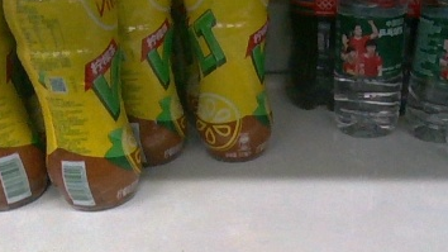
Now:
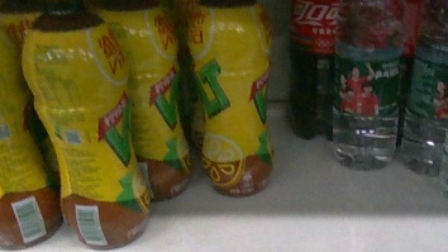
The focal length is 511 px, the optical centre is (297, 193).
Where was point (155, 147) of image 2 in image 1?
[146, 106]
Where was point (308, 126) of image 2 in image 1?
[307, 95]
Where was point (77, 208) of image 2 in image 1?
[63, 164]
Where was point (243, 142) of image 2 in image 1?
[240, 101]
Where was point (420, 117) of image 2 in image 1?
[426, 78]
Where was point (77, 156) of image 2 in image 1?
[63, 106]
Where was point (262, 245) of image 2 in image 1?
[260, 206]
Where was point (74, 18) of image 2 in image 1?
out of view
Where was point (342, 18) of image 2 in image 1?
out of view
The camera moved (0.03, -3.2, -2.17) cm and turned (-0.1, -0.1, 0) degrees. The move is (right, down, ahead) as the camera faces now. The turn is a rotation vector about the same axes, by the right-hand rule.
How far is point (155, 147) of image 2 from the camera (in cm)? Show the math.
In image 1: (146, 106)
Lens distortion: small
With the camera's turn undone = (146, 106) rotated by (0.1, 0.1, 0) degrees = (147, 105)
Shift in y = 105 − 147 = -42 px
Pixels from centre = 105 − 193 = -88 px
Depth = (focal length × move down − pixels from centre × move ahead) ÷ shift = (511 × (-3.2) − (-88) × (-2.17)) ÷ (-42) = (-1635.2 − 190.96) ÷ (-42) = -1826.16 ÷ (-42) = 43.5 cm
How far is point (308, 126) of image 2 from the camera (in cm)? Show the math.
In image 1: (307, 95)
Lens distortion: small
With the camera's turn undone = (307, 95) rotated by (0.1, 0.1, 0) degrees = (308, 94)
Shift in y = 94 − 126 = -32 px
Pixels from centre = 94 − 193 = -99 px
Depth = (focal length × move down − pixels from centre × move ahead) ÷ shift = (511 × (-3.2) − (-99) × (-2.17)) ÷ (-32) = (-1635.2 − 214.83) ÷ (-32) = -1850.03 ÷ (-32) = 57.8 cm
